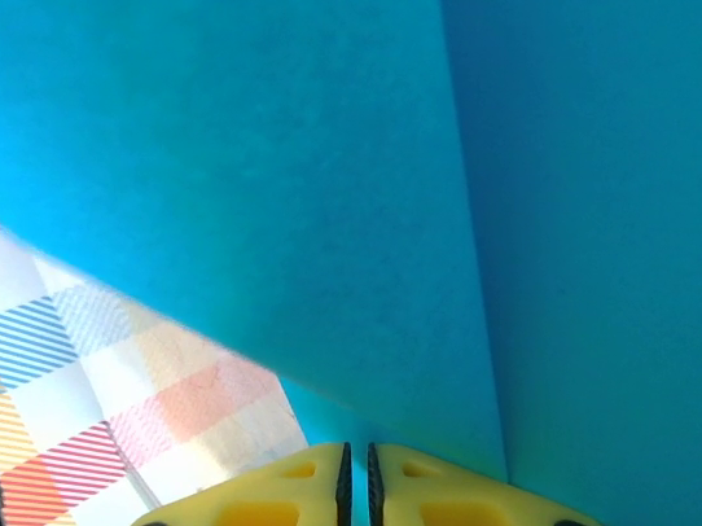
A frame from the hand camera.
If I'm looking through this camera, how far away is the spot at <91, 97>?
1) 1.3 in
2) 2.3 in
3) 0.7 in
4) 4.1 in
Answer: 2
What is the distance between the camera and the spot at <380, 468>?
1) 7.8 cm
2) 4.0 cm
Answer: 1
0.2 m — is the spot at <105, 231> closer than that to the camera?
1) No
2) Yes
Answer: 2
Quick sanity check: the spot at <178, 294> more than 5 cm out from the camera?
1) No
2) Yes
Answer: 2
